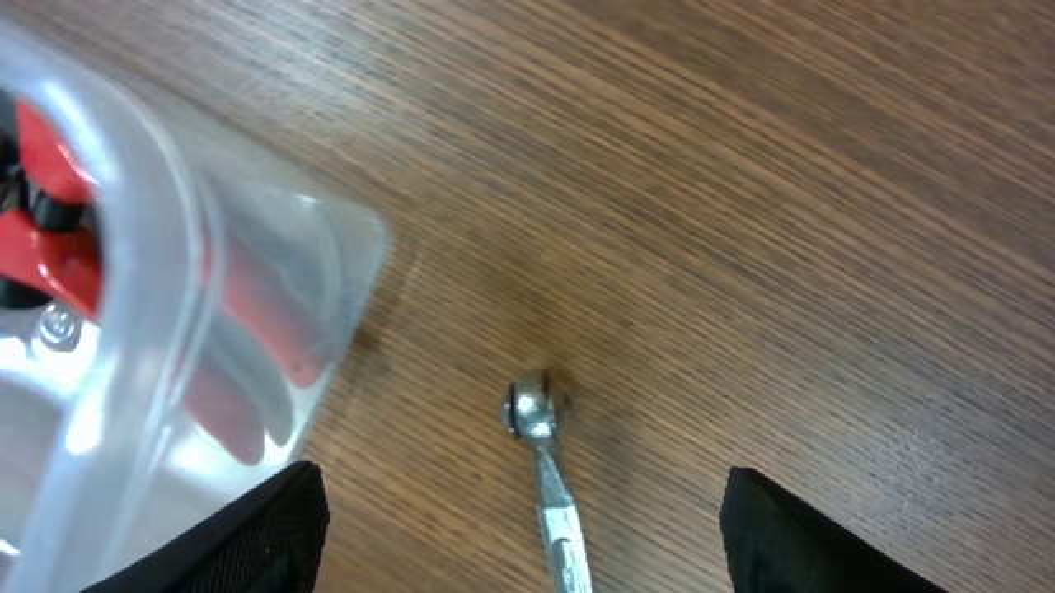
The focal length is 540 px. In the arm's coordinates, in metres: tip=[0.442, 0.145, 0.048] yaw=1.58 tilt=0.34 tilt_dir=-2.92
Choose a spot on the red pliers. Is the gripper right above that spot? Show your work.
Red pliers: pixel (42, 165)
Spot straight below the gripper: (537, 397)
Error right in the picture ~ -0.123 m
Error up in the picture ~ 0.062 m
Picture right, in the arm's axes = (cos(yaw), sin(yaw)) = (cos(1.58), sin(1.58)) = (-0.009, 1.000)
Picture up, in the arm's axes = (-sin(yaw), cos(yaw)) = (-1.000, -0.009)
Move = error right * picture right + error up * picture up = -0.123 * (-0.009, 1.000) + 0.062 * (-1.000, -0.009) = (-0.061, -0.124) m
Goal = tip + move = (0.442, 0.145) + (-0.061, -0.124) = (0.381, 0.021) m
Length of the move = sqrt((-0.061)**2 + (-0.124)**2) = 0.138 m
Lined up (within 0.02 m)? 0.138 >= 0.02, so no
